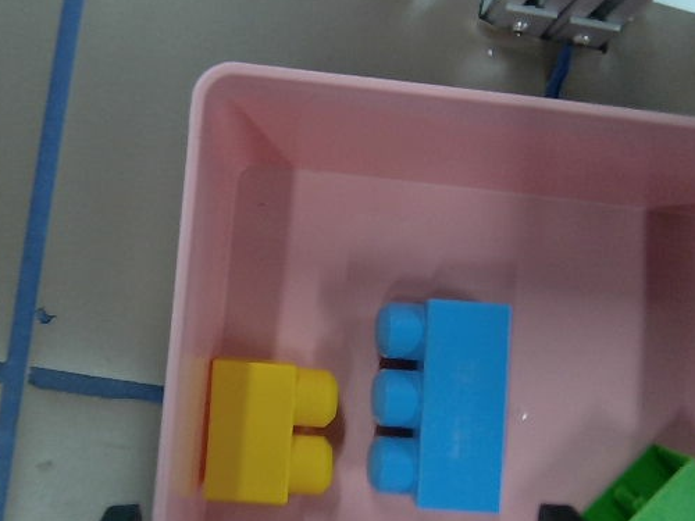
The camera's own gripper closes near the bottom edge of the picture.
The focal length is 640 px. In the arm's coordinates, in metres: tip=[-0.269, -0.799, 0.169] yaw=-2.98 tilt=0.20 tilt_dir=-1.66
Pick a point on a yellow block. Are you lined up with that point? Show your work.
Yellow block: pixel (257, 461)
Spot straight below the gripper: (309, 432)
Error right in the image ≈ -0.023 m
Error up in the image ≈ -0.010 m
Image right, in the arm's axes = (cos(yaw), sin(yaw)) = (cos(-2.98), sin(-2.98)) = (-0.987, -0.161)
Image up, in the arm's axes = (-sin(yaw), cos(yaw)) = (0.161, -0.987)
Move = error right × image right + error up × image up = -0.023 × (-0.987, -0.161) + (-0.010) × (0.161, -0.987) = (0.021, 0.014) m
Target = tip + move = (-0.269, -0.799) + (0.021, 0.014) = (-0.248, -0.785) m
Distance to move = √(0.021² + 0.014²) = 0.025 m
Lined up (within 0.02 m)? 0.025 ≥ 0.02, so no
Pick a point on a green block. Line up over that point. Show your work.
Green block: pixel (666, 517)
Spot straight below the gripper: (309, 432)
Error right in the image ≈ 0.162 m
Error up in the image ≈ -0.042 m
Image right, in the arm's axes = (cos(yaw), sin(yaw)) = (cos(-2.98), sin(-2.98)) = (-0.987, -0.161)
Image up, in the arm's axes = (-sin(yaw), cos(yaw)) = (0.161, -0.987)
Move = error right × image right + error up × image up = 0.162 × (-0.987, -0.161) + (-0.042) × (0.161, -0.987) = (-0.167, 0.015) m
Target = tip + move = (-0.269, -0.799) + (-0.167, 0.015) = (-0.436, -0.784) m
Distance to move = √((-0.167)² + 0.015²) = 0.168 m
Already lined up (within 0.02 m)? 0.168 ≥ 0.02, so no
